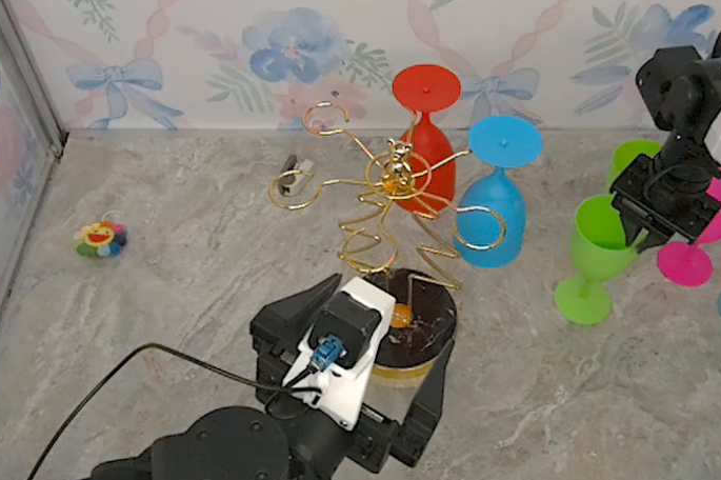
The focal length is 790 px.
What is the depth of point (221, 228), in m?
1.12
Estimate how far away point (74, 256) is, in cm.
108.2
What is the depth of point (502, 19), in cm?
111.6
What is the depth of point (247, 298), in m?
1.05
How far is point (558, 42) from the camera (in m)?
1.14
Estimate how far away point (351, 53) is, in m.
1.16
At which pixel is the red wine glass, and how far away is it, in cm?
(423, 90), 86.0 cm
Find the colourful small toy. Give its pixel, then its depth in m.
(100, 240), 1.089 m
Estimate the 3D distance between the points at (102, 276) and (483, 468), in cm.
56.4
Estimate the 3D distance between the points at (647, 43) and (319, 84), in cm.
48.7
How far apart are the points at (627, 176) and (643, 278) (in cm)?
27.9
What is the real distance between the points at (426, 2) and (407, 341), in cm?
46.7
